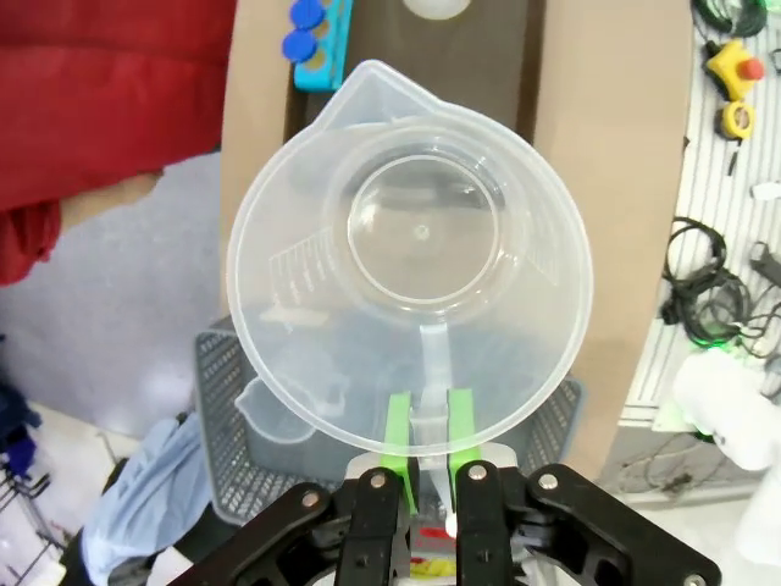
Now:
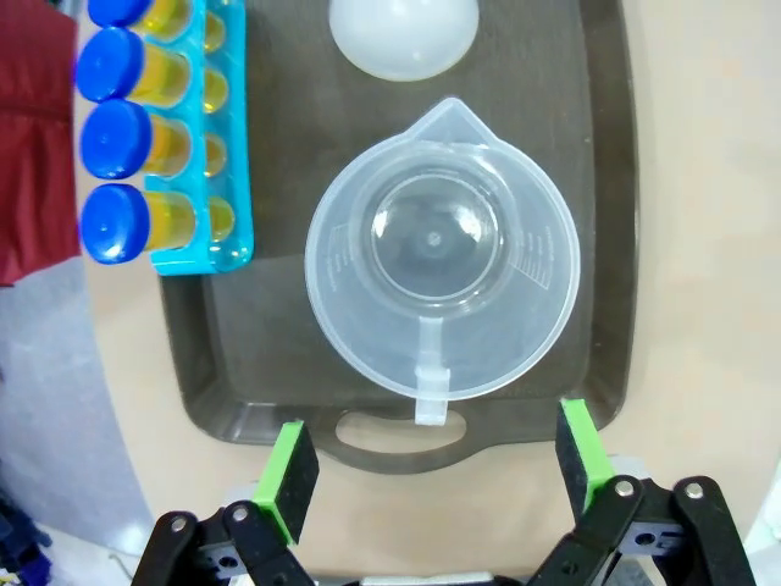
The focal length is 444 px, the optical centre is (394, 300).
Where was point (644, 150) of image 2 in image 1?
[552, 70]
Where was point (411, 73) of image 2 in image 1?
[433, 17]
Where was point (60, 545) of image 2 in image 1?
[49, 425]
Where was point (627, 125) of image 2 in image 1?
[537, 52]
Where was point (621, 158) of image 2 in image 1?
[532, 68]
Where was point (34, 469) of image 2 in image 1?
[39, 345]
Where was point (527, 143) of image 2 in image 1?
[486, 57]
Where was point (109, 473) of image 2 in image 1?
[114, 347]
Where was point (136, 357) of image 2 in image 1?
[249, 146]
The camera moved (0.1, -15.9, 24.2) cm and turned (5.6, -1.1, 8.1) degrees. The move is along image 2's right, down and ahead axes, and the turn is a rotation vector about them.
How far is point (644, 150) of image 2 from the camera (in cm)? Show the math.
Same point in image 1: (552, 70)
Lens distortion: too large to triangulate
Depth by eye ≈ 24.1 cm
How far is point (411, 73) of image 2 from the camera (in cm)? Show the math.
Same point in image 1: (433, 17)
Lens distortion: too large to triangulate
Depth by eye ≈ 23.0 cm
